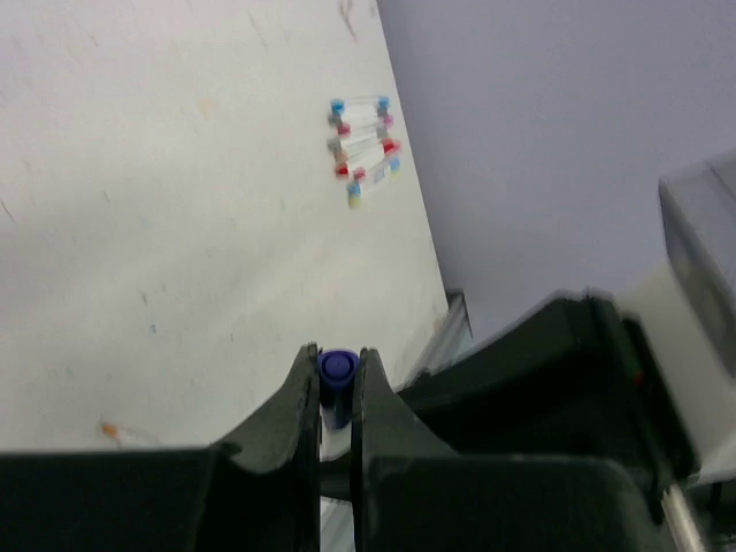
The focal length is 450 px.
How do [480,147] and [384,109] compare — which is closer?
[384,109]

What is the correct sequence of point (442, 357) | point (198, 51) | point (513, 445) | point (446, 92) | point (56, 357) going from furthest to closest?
point (442, 357) > point (446, 92) > point (198, 51) > point (56, 357) > point (513, 445)

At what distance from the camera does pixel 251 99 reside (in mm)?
373

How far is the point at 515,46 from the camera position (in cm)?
57.4

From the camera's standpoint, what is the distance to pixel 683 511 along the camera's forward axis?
0.114 meters

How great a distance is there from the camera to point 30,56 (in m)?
0.234

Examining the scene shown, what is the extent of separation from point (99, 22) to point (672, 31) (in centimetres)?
57.0

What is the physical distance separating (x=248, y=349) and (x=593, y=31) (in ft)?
1.759

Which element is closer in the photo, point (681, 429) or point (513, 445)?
point (681, 429)

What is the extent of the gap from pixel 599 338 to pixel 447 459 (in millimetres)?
118

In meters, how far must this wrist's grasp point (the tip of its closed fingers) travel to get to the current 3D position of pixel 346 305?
0.334

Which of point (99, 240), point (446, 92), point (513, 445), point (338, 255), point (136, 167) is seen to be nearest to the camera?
point (513, 445)

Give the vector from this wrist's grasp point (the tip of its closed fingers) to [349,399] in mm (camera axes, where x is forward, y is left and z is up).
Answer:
(-23, -1, -9)

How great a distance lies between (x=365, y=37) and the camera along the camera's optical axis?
21.50 inches

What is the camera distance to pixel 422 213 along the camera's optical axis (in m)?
0.666

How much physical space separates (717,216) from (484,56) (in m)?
0.575

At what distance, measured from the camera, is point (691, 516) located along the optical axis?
11.4 centimetres

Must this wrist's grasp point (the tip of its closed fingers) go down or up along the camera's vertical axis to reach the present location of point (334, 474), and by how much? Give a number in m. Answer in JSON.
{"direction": "down", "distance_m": 0.045}

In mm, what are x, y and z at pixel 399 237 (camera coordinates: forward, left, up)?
(596, -32, 56)

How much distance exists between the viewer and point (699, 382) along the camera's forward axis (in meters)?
0.118

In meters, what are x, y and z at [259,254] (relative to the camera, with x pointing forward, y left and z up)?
(0.371, 0.096, 0.021)

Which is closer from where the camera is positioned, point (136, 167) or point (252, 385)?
point (136, 167)

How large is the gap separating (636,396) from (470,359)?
53 mm

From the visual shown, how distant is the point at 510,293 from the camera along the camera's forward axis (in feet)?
2.412

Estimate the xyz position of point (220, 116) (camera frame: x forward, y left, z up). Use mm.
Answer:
(342, 119, 125)

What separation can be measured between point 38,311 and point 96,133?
0.107m

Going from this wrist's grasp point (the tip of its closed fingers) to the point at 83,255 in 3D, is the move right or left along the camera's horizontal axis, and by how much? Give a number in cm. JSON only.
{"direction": "left", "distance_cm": 15.7}
